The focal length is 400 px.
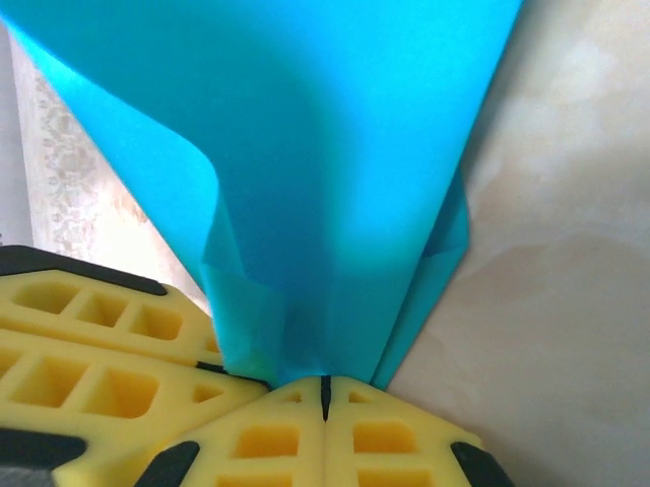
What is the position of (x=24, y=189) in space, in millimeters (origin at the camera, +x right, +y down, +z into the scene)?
(-458, -89, 602)

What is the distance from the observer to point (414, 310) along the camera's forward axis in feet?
0.248

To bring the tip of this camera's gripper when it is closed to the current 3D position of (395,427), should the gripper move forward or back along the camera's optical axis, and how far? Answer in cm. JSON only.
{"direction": "back", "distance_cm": 2.3}

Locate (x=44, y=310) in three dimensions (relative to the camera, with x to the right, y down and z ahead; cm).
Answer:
(-6.3, 1.4, 8.9)

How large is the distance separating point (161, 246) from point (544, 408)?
0.534ft

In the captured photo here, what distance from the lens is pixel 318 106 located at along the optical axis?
6.7cm

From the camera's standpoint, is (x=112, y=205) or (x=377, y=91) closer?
(x=377, y=91)

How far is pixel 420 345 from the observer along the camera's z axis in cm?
7.9

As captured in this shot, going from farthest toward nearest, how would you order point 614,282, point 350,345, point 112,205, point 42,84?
1. point 42,84
2. point 112,205
3. point 350,345
4. point 614,282

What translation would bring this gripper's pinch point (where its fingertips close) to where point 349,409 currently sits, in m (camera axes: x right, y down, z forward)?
(0.004, -0.005, -0.020)

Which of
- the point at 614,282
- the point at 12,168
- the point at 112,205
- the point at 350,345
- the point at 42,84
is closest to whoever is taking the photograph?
the point at 614,282

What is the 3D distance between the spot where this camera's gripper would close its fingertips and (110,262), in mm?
215

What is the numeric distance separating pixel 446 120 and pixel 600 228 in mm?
26

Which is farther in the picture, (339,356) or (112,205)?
(112,205)

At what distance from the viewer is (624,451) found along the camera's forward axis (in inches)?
2.16

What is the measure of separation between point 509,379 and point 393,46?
0.056 metres

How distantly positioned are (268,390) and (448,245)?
4.9cm

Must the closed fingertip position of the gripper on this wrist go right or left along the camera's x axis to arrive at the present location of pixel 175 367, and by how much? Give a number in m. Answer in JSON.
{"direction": "left", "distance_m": 0.031}

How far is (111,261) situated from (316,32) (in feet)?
0.774

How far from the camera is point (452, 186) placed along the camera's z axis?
6.8 centimetres

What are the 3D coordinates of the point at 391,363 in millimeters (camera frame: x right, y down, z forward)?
(14, 24, 82)

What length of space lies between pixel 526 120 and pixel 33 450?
87 mm

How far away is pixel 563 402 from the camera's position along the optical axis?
0.060m

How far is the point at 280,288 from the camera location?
0.265ft

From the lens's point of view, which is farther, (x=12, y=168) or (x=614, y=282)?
(x=12, y=168)

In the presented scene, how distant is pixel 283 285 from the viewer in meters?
0.081

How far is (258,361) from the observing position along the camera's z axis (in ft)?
0.265
